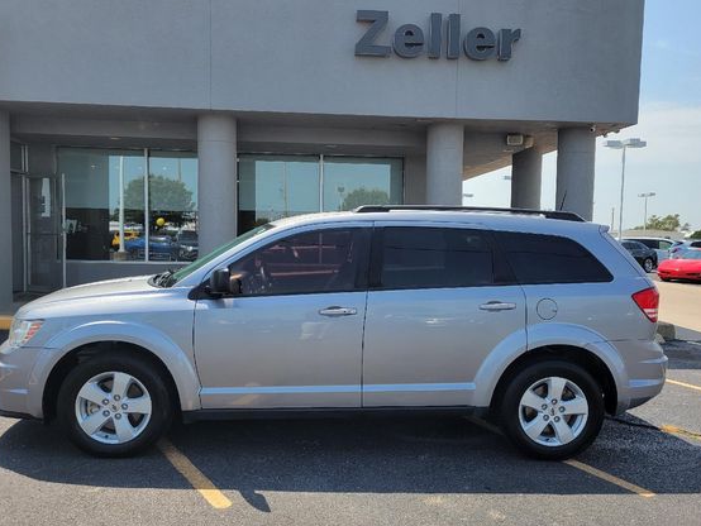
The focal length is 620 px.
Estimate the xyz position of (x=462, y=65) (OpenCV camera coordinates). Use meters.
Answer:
(1.97, -3.48, 10.86)

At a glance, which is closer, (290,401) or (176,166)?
(290,401)

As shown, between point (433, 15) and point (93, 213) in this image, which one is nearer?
point (433, 15)

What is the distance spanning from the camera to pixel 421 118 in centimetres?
1106

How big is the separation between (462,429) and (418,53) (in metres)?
7.31

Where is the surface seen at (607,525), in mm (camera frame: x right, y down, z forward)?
(1548, 1578, 3709)

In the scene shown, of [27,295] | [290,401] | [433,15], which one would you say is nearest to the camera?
[290,401]

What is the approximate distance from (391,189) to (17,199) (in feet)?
27.2

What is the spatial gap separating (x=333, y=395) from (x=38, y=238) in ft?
37.8

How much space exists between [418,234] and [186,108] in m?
7.04

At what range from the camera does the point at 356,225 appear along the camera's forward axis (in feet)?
15.7

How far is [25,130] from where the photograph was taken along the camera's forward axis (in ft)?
39.1

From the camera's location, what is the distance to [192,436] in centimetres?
506

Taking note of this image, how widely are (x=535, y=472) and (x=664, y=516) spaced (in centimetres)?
89

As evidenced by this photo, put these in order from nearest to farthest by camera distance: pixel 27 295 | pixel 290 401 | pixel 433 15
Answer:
1. pixel 290 401
2. pixel 433 15
3. pixel 27 295

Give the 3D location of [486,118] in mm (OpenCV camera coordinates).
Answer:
(2428, -2585, 11024)

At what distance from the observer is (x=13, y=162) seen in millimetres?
13162

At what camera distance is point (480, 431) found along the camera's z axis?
5360mm

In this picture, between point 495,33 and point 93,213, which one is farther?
point 93,213

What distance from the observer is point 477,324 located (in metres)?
4.59

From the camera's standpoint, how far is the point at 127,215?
13946 mm

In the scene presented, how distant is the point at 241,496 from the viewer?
4.01m

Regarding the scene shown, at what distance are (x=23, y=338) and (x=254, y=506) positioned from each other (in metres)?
2.11
